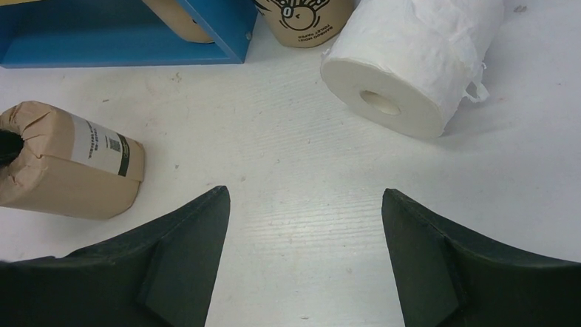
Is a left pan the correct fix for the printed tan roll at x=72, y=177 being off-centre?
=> yes
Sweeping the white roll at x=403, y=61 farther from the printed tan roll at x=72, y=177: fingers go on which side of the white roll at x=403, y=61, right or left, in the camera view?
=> left
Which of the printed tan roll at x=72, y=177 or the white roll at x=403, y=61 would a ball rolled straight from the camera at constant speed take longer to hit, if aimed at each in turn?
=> the printed tan roll
